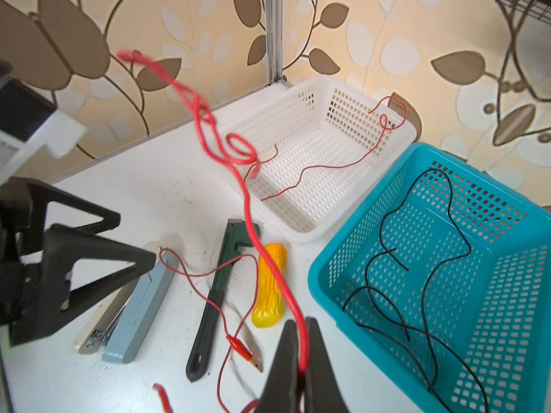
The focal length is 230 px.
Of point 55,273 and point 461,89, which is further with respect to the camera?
point 461,89

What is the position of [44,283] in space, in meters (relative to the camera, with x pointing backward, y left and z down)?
(-0.163, 0.142, 0.044)

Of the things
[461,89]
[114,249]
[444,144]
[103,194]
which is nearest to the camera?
[114,249]

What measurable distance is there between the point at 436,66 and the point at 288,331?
49.9 centimetres

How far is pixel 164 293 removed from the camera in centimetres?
37.8

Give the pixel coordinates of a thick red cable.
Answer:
(211, 128)

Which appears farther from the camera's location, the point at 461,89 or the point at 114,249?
the point at 461,89

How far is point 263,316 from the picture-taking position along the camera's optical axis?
32.4 centimetres

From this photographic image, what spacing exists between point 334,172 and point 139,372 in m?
0.447

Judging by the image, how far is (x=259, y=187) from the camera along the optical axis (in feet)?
1.581

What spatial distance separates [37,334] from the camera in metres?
0.169

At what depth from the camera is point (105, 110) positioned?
543mm

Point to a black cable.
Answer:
(423, 284)

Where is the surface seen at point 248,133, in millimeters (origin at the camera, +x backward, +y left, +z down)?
(-465, 49, -136)

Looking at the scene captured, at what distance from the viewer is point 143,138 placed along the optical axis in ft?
2.075

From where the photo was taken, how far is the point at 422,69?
0.403 m

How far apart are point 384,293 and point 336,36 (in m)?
0.523

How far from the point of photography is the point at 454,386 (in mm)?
294

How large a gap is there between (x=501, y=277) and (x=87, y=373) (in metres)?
0.618
